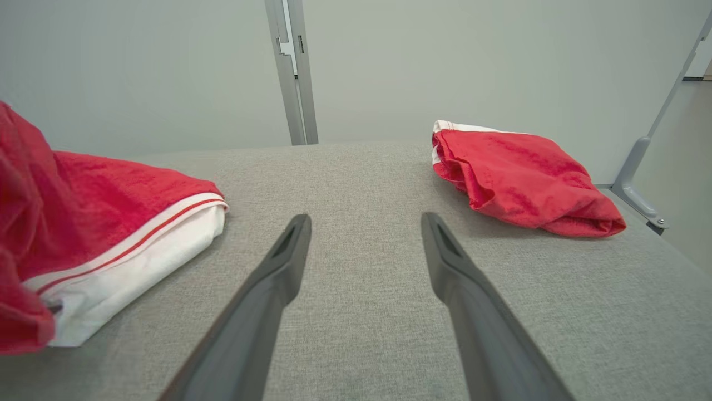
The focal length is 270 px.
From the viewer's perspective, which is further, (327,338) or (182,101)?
(182,101)

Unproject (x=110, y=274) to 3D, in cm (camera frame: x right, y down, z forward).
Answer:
(-17.9, 5.5, 19.4)

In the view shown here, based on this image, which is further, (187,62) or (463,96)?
(463,96)

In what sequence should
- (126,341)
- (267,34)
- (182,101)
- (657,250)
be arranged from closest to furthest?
(126,341) → (657,250) → (267,34) → (182,101)

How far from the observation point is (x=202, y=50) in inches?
24.11

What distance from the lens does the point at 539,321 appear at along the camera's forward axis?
18.7 cm

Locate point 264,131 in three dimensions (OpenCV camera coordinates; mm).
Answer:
(-240, -179, 727)

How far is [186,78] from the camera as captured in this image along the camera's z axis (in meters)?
0.641

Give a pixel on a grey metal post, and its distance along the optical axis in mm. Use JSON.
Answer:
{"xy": [291, 73], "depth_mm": 655}

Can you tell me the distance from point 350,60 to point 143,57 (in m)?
0.478

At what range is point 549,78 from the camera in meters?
0.683

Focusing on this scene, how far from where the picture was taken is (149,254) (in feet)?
0.687

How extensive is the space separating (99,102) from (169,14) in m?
0.299

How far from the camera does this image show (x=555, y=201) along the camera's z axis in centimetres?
24.2

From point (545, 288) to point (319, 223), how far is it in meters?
0.197

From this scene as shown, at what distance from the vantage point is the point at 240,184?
1.079 ft

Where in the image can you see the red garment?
(100, 189)

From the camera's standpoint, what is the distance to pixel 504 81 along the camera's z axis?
0.686 meters

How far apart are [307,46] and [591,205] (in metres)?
0.619
